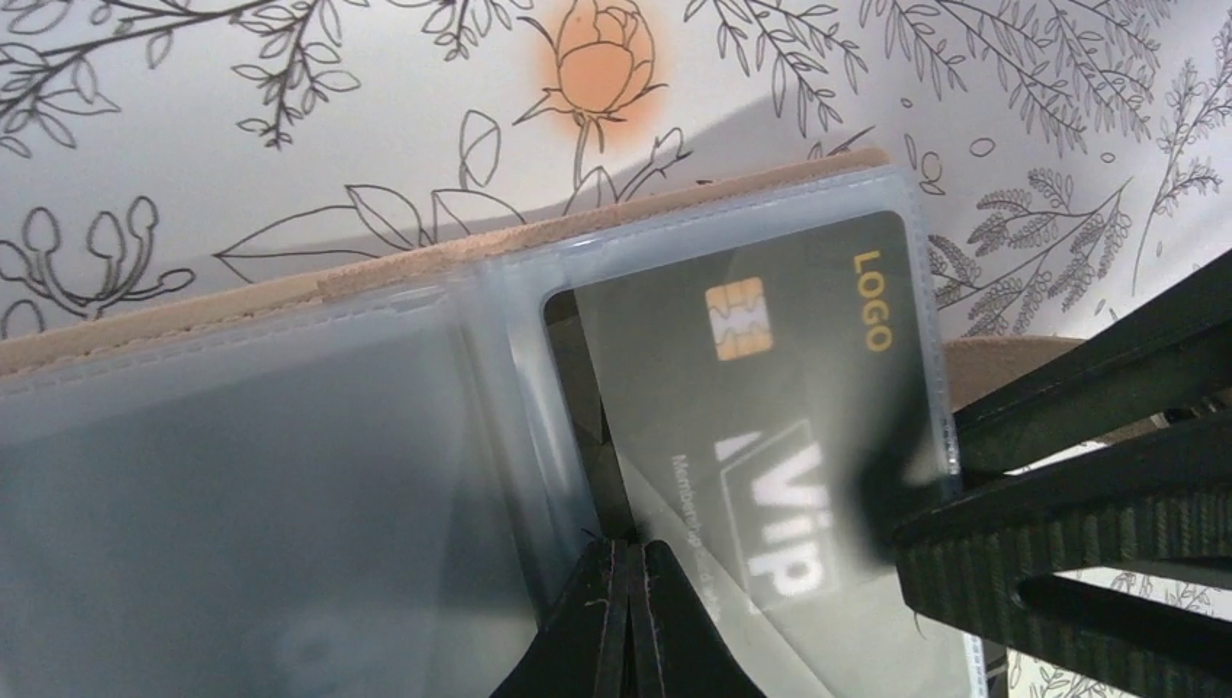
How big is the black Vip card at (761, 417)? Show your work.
Real span ≈ 6.0 cm
Edge pixels: (720, 252), (806, 597)
Span in pixels = √((806 - 720)² + (597 - 252)²) = 356 px
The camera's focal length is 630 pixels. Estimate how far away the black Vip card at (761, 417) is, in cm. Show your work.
Distance = focal length × real span / span in pixels = 630 × 6.0 / 356 = 10.6 cm
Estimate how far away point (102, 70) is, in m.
0.070
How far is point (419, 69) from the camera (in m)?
0.084
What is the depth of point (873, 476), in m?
0.101
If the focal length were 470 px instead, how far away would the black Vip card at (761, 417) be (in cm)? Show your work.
Distance = focal length × real span / span in pixels = 470 × 6.0 / 356 = 7.9 cm
